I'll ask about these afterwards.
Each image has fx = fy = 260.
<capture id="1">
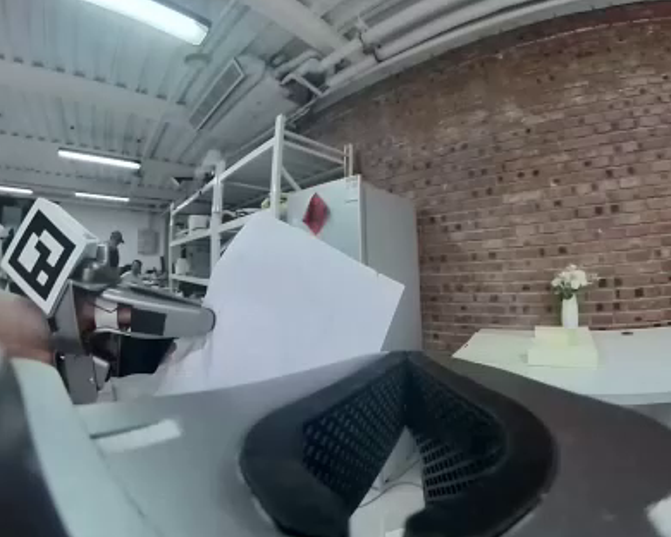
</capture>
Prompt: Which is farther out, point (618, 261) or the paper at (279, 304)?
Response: Point (618, 261).

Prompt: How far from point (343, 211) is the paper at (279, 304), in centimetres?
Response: Approximately 89.5 centimeters.

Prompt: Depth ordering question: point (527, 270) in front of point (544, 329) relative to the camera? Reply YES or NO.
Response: NO.

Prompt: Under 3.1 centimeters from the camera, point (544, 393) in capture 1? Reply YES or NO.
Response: NO.

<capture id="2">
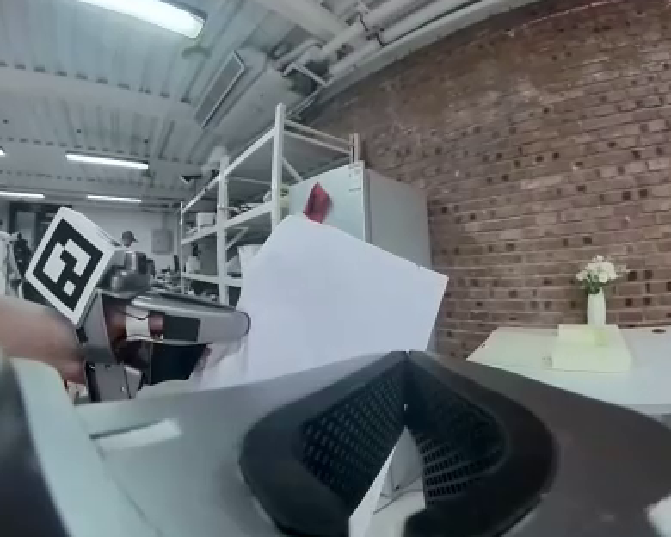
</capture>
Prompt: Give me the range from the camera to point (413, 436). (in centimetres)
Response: Approximately 10.1 centimeters.

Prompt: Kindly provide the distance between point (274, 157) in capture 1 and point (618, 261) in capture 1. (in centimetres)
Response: Approximately 186.0 centimeters.

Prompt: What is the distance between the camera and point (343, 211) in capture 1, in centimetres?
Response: Approximately 111.2 centimeters.

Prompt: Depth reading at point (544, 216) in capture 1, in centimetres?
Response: Approximately 96.6 centimeters.

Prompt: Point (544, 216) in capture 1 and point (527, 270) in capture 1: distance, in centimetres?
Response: Approximately 29.5 centimeters.

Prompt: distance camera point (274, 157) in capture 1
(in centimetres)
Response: Approximately 142.6 centimeters.

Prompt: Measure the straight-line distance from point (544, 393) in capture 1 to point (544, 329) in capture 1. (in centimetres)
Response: Approximately 121.8 centimeters.

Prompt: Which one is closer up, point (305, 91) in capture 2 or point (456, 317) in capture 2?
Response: Point (456, 317) in capture 2.

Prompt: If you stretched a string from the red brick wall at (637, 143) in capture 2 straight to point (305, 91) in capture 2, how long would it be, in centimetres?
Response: Approximately 232.6 centimeters.

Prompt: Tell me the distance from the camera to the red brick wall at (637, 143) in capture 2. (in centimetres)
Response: Approximately 52.0 centimeters.

